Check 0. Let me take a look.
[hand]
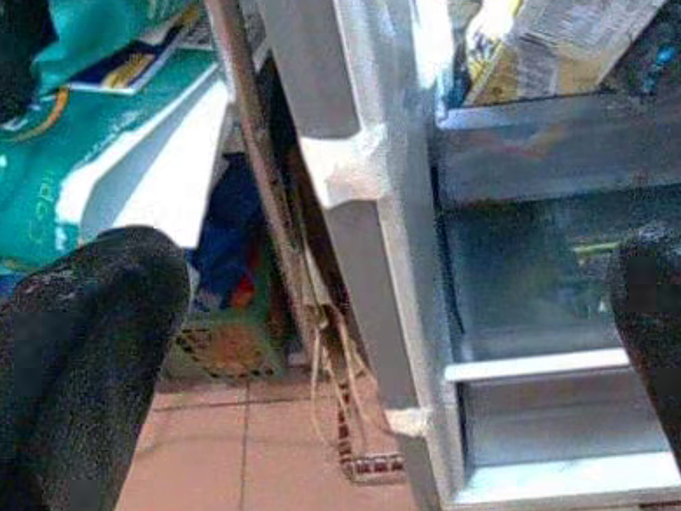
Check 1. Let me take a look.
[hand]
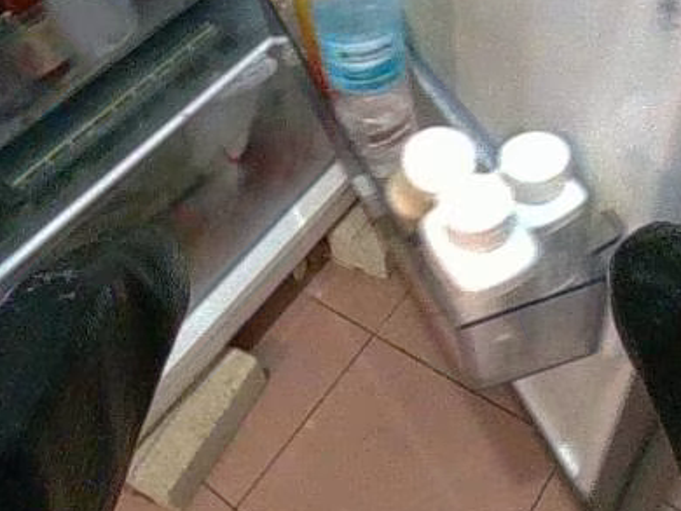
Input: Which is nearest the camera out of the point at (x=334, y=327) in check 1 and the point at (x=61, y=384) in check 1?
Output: the point at (x=61, y=384) in check 1
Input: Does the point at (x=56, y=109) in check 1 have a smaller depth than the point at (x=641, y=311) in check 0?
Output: nope
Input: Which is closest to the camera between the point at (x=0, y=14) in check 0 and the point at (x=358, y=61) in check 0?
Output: the point at (x=358, y=61) in check 0
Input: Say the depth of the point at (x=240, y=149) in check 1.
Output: 79.1 centimetres
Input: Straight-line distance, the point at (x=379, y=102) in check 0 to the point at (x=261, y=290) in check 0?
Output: 47.6 centimetres
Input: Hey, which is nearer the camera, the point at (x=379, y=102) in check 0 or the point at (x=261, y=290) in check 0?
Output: the point at (x=379, y=102) in check 0
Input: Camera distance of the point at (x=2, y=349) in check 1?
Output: 6.5 centimetres
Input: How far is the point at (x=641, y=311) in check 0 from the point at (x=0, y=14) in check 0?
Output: 49.6 centimetres
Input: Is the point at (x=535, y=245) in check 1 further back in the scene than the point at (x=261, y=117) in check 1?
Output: nope
